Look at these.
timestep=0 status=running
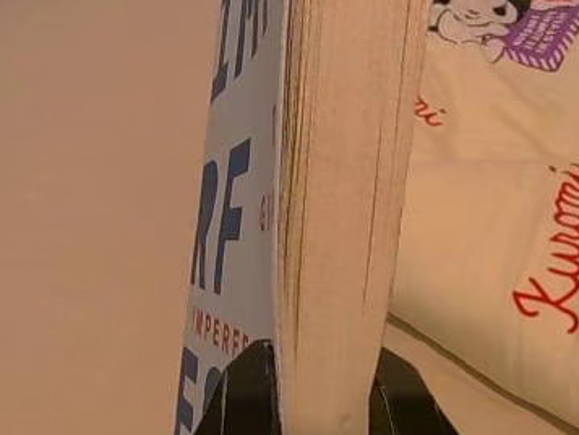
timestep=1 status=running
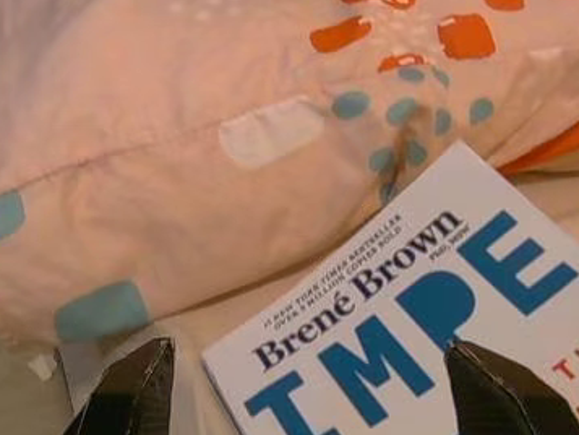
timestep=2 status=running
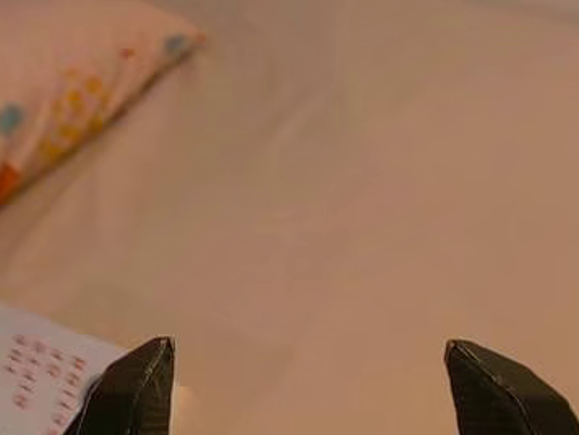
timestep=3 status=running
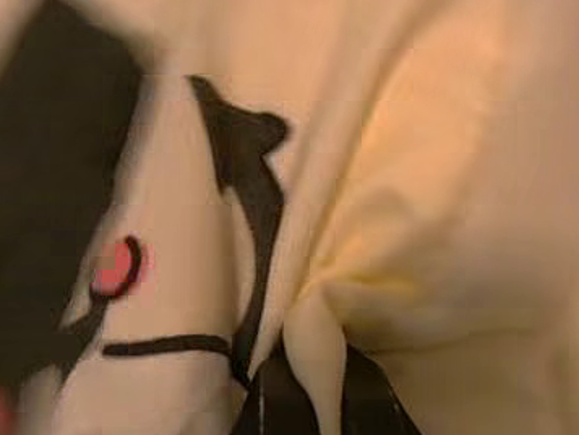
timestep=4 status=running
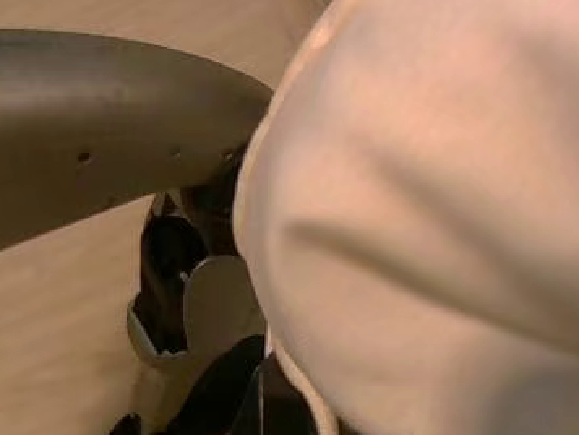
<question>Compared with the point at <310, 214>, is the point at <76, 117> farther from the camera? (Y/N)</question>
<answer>Y</answer>
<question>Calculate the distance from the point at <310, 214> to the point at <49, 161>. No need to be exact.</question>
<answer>Straight-line distance, the point at <310, 214> to the point at <49, 161>: 22 centimetres.</answer>
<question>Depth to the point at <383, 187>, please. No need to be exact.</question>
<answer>Judging by eye, the point at <383, 187> is 6 centimetres from the camera.</answer>
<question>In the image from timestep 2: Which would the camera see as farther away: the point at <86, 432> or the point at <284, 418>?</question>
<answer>Comparing the point at <86, 432> with the point at <284, 418>, the object at greater depth is the point at <284, 418>.</answer>
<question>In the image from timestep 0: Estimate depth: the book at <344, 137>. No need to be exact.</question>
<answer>The distance between the lens and the book at <344, 137> is 9 centimetres.</answer>
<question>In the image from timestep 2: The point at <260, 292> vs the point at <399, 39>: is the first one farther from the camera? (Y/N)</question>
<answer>N</answer>
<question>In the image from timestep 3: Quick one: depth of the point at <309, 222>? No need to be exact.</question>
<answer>The distance from the camera to the point at <309, 222> is 10 centimetres.</answer>
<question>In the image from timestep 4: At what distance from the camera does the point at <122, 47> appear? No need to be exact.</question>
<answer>The estimated depth of the point at <122, 47> from the camera is 29 centimetres.</answer>
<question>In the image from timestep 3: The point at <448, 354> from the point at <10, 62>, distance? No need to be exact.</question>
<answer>The point at <448, 354> and the point at <10, 62> sit about 11 centimetres from each other.</answer>
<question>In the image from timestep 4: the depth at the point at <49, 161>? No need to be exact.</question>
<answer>Looking through the camera, the point at <49, 161> is about 26 centimetres away.</answer>
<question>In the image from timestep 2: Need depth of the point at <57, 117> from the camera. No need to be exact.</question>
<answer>The point at <57, 117> has a depth from the camera of 61 centimetres.</answer>
